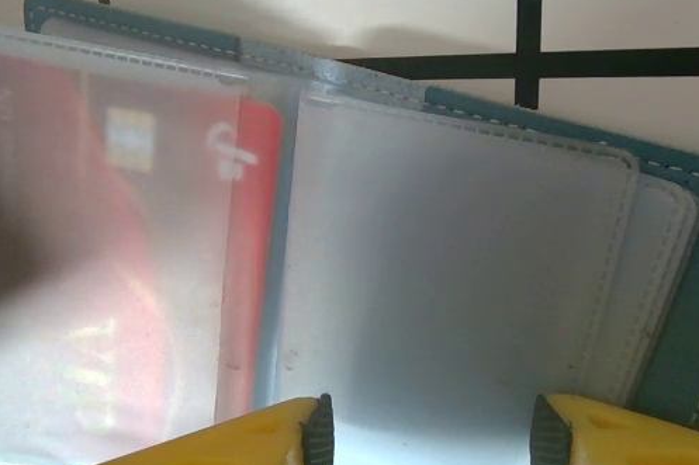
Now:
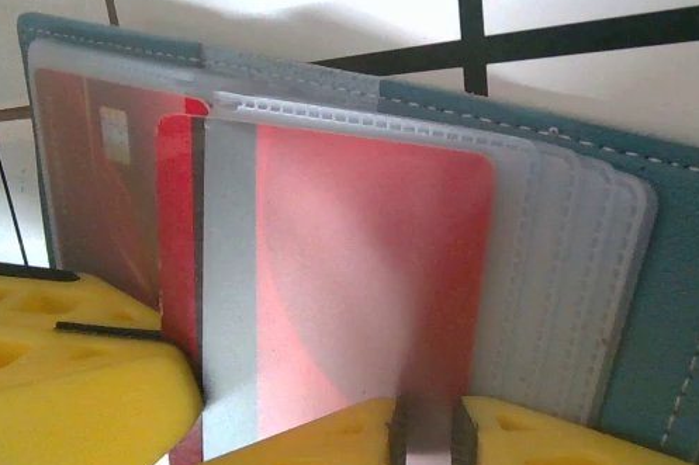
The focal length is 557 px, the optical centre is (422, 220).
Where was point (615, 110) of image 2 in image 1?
[662, 129]
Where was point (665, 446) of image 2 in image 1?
[691, 425]
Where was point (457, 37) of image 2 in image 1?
[512, 50]
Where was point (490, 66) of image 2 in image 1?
[543, 80]
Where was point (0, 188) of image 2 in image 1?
out of view
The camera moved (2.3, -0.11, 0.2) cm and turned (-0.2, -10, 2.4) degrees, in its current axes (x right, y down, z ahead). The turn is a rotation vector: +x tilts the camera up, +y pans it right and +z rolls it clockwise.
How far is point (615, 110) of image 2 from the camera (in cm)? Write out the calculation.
Match in image 1: (662, 129)
Lens distortion: small
Corrected for the turn = (662, 129) rotated by (0.2, 10, -2.4) degrees = (784, 105)
Disparity in x = 784 − 615 = 169 px
Pixels from centre = 784 − 422 = 362 px
Depth = (focal length × move right − pixels from centre × move ahead) / disparity = (557 × 2.3 − 362 × 0.2) / 169 = (1281.1 − 72.4) / 169 = 1208.7 / 169 = 7.2 cm
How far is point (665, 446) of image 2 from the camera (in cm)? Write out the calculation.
Match in image 1: (691, 425)
Lens distortion: small
Corrected for the turn = (691, 425) rotated by (0.2, 10, -2.4) degrees = (833, 431)
Disparity in x = 833 − 665 = 168 px
Pixels from centre = 833 − 422 = 411 px
Depth = (focal length × move right − pixels from centre × move ahead) / disparity = (557 × 2.3 − 411 × 0.2) / 168 = (1281.1 − 82.2) / 168 = 1198.9 / 168 = 7.1 cm
